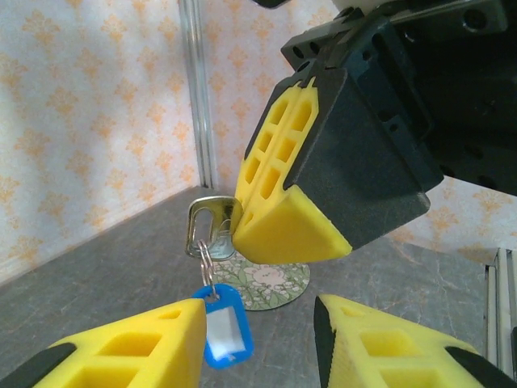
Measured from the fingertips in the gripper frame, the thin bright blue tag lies 1.1 cm to the left, 3.3 cm down and 1.4 cm forward.
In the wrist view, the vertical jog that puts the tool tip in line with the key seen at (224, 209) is 1.7 cm up.
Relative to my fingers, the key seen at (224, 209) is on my left.
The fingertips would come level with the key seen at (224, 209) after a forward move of 3.1 cm.
